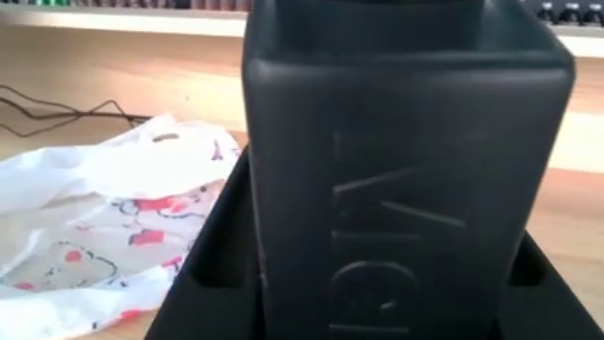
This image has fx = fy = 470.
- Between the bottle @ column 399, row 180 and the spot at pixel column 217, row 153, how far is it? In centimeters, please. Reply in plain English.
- Around 41.7 centimeters, point to point.
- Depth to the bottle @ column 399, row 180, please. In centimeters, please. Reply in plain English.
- That's 5.6 centimeters.
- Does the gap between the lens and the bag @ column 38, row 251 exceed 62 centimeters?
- No
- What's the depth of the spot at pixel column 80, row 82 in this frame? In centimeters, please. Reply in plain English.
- I'd estimate 74.9 centimeters.
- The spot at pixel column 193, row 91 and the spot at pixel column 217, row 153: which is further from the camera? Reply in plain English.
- The spot at pixel column 193, row 91 is more distant.
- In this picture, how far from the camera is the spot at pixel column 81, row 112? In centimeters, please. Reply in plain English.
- Somewhere near 74.0 centimeters.
